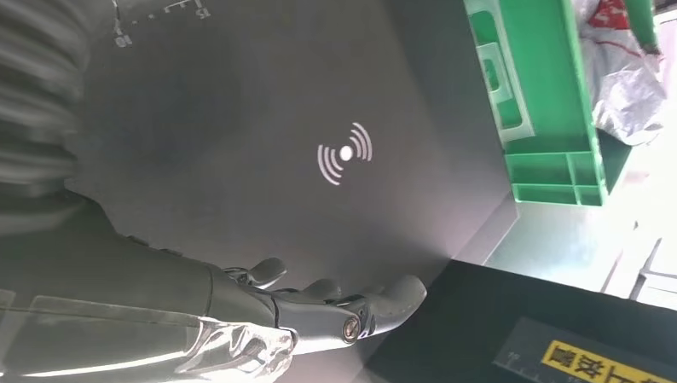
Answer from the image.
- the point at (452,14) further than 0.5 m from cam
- no
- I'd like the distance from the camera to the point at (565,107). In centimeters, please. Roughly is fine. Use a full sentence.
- From where the picture was taken, the point at (565,107) is about 39 cm away.
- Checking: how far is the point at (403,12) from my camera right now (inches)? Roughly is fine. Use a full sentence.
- From the lens, the point at (403,12) is about 13 in away.
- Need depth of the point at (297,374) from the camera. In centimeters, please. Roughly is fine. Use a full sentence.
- In camera coordinates, the point at (297,374) has a depth of 27 cm.
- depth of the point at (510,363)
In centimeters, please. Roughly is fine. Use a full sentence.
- The point at (510,363) sits 26 cm from the camera.
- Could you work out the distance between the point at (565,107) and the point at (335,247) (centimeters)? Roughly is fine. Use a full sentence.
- The vector from the point at (565,107) to the point at (335,247) has a length of 29 cm.
